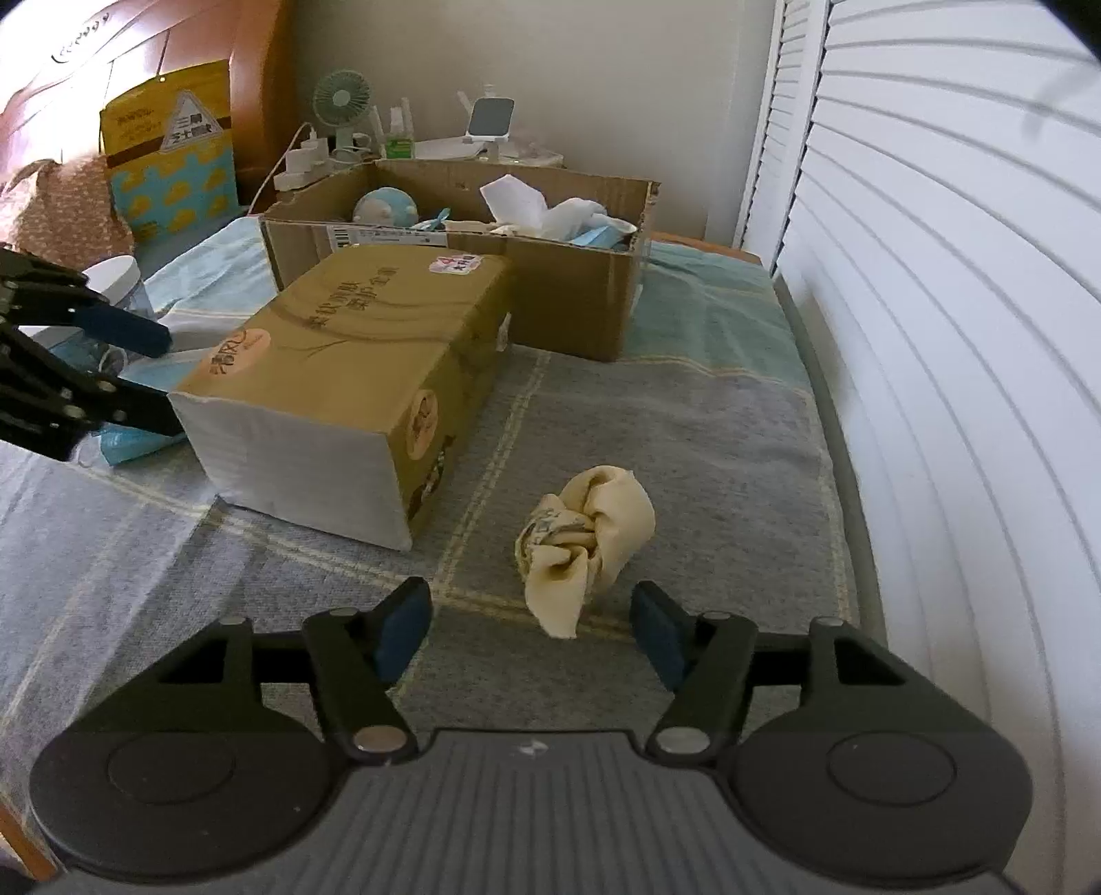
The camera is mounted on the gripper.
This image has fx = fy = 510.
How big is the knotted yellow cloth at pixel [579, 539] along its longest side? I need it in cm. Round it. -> 5 centimetres end to end.
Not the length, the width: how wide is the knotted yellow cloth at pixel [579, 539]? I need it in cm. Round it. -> Something like 3 centimetres.
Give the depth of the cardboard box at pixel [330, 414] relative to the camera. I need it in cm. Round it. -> 14 centimetres from the camera.
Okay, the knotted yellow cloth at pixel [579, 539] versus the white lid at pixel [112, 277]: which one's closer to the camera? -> The knotted yellow cloth, I think.
